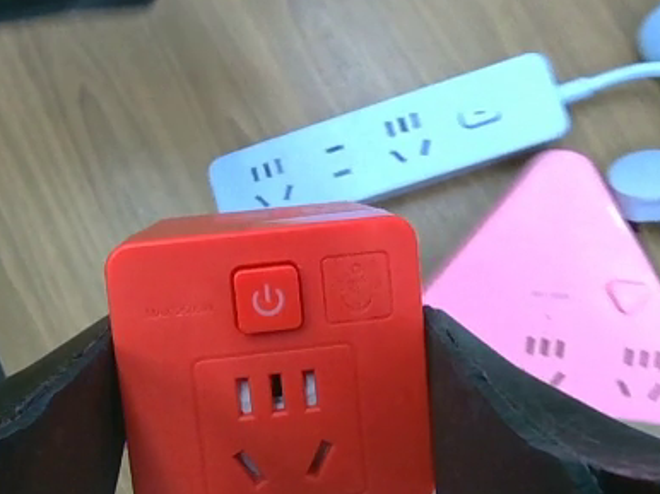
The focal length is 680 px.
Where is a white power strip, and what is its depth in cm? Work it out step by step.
Position in the image: (441, 130)
Opposite edges: (218, 203), (557, 91)
Size in pixels = √((557 − 218)² + (203 − 91)²) = 357 px
Actual size ≈ 17.2 cm
Distance = focal length × actual size ÷ size in pixels = 680 × 17.2 ÷ 357 = 32.8 cm
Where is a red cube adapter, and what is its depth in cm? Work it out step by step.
Position in the image: (271, 329)
Opposite edges: (119, 386), (423, 348)
Size in pixels = √((423 − 119)² + (386 − 348)²) = 306 px
Actual size ≈ 5.8 cm
Distance = focal length × actual size ÷ size in pixels = 680 × 5.8 ÷ 306 = 12.9 cm
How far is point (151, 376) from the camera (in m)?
0.126
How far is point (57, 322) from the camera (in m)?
0.378
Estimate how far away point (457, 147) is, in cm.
32.2
